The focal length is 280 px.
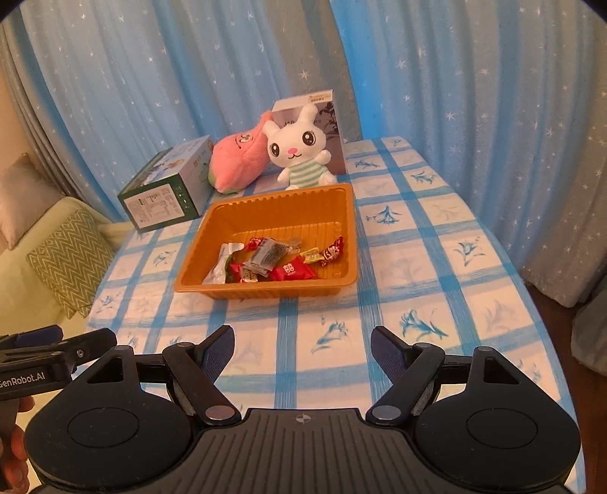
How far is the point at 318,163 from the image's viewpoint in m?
0.548

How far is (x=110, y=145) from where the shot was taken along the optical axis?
100.5 centimetres

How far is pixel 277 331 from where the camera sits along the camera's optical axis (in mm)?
393

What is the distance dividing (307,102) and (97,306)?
646 mm

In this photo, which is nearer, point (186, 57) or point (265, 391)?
point (265, 391)

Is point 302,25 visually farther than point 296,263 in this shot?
Yes

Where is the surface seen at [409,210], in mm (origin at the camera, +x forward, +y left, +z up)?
(501, -199, 99)

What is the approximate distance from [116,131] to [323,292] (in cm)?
116.9

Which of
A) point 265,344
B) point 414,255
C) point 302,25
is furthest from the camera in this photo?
point 302,25

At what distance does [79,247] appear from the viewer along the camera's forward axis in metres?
1.025

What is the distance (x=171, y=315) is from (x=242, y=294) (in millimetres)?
151

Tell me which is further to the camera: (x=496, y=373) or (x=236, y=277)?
(x=236, y=277)

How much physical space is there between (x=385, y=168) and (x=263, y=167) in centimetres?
29.8

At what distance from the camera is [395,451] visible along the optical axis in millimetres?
44

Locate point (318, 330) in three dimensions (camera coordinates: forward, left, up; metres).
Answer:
(0.380, -0.020, -0.091)

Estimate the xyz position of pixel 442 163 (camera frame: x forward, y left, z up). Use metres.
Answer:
(0.766, -0.432, 0.309)

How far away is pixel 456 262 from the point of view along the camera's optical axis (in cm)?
39.6

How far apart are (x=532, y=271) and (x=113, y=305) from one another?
1.567 m

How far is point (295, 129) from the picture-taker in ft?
1.718

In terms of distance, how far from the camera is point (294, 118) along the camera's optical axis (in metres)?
0.558

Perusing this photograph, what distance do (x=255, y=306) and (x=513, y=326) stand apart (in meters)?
0.381

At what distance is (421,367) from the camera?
7.6 cm

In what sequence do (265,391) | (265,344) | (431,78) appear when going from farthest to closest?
(431,78), (265,344), (265,391)
